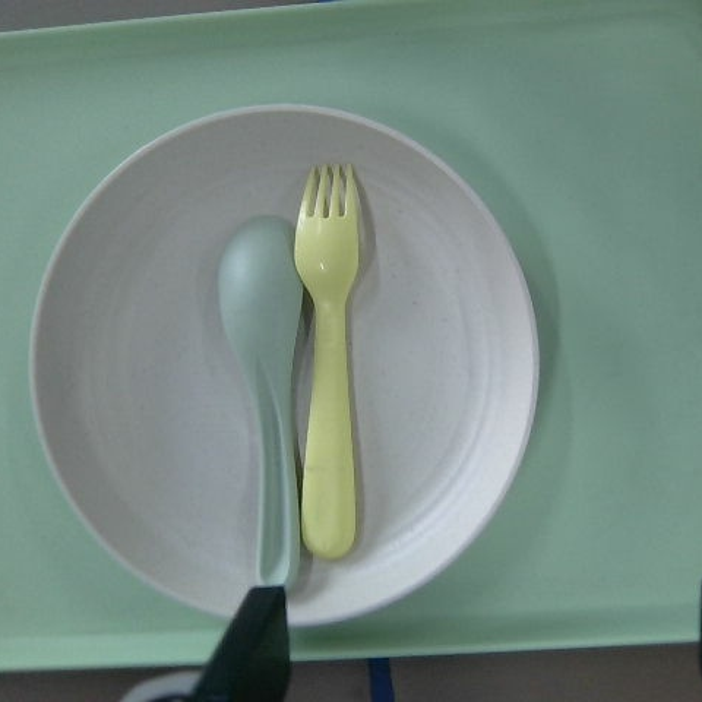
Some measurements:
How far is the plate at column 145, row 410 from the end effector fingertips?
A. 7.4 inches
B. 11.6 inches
A.
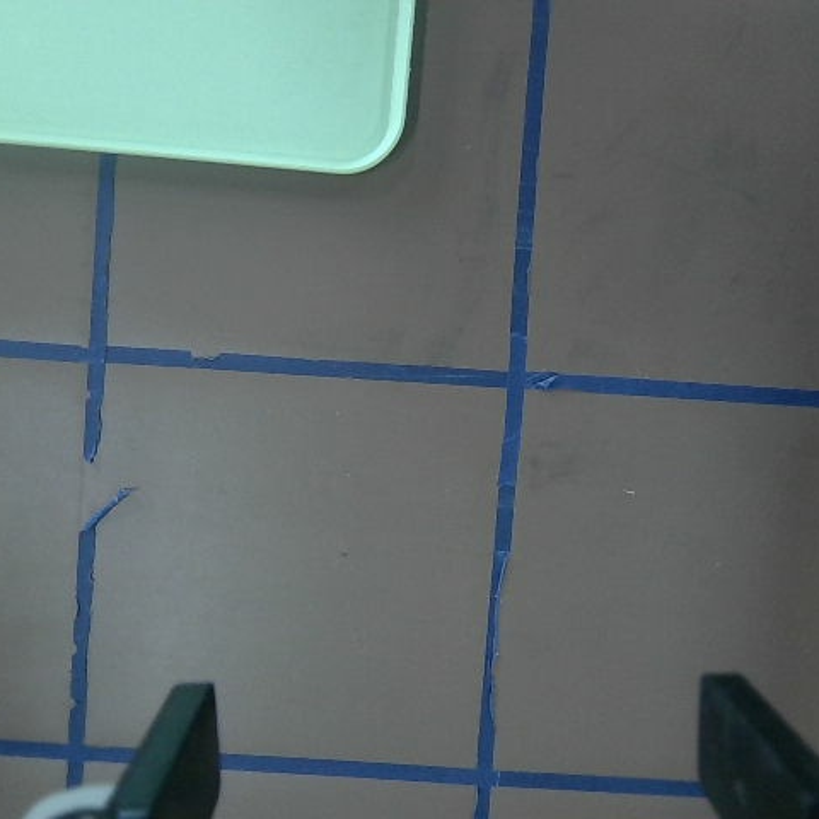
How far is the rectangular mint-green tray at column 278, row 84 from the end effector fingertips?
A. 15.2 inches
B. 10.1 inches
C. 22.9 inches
A.
